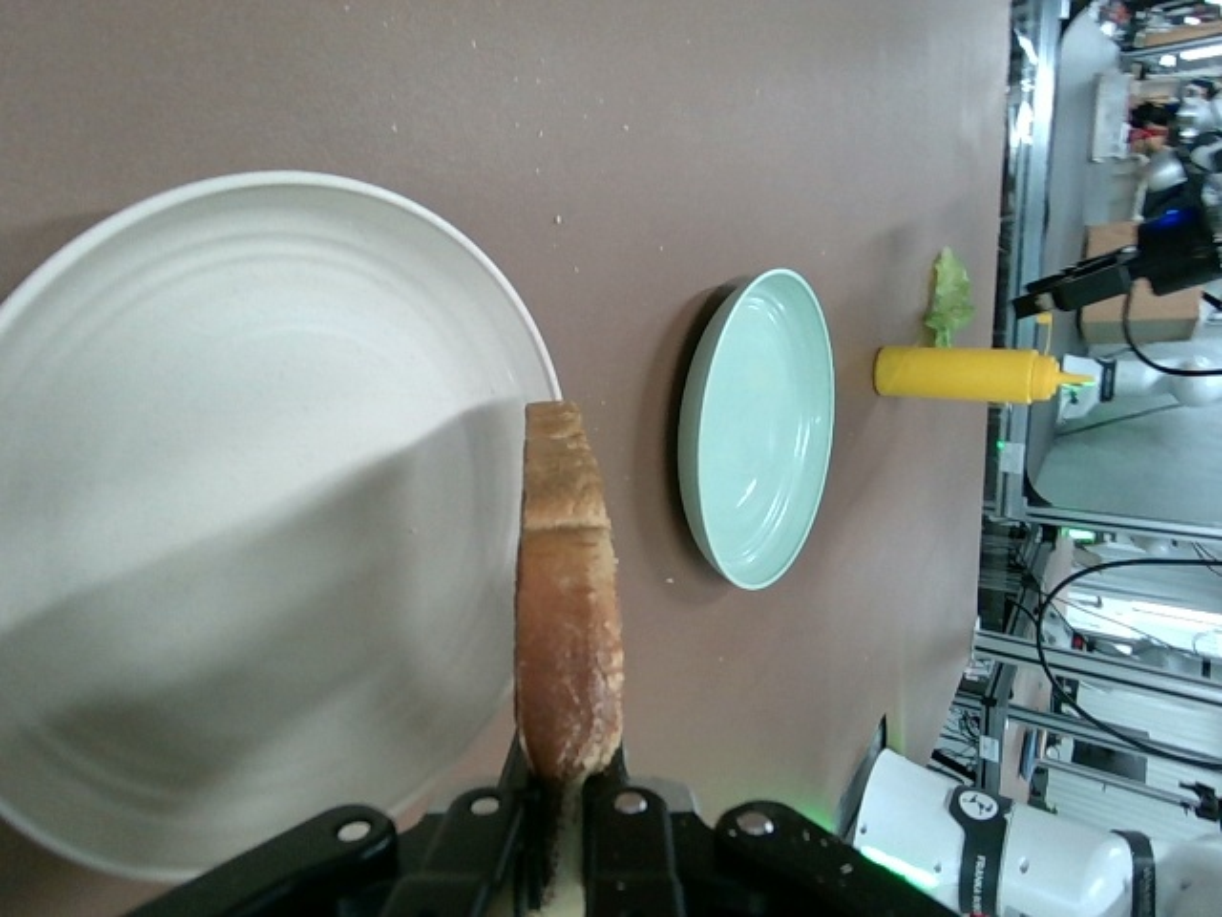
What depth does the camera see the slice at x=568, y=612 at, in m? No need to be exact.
0.12 m
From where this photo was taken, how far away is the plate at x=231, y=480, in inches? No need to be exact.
8 in
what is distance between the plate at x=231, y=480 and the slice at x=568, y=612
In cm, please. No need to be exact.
12 cm
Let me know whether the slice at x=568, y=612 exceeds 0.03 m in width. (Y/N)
N
